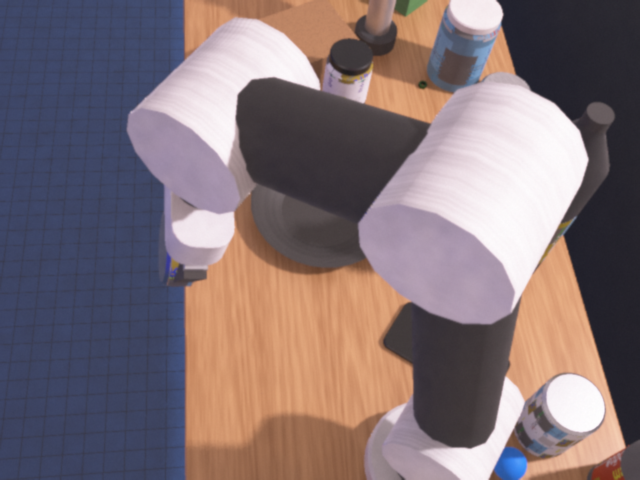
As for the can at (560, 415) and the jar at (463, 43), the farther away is the jar.
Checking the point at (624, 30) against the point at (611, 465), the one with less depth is the point at (611, 465).
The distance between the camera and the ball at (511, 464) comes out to eighty-six centimetres.
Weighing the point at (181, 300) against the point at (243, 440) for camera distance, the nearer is the point at (243, 440).
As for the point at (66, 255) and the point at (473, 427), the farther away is the point at (66, 255).
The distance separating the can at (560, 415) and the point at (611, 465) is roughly nine centimetres.
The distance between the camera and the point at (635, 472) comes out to eighty centimetres.
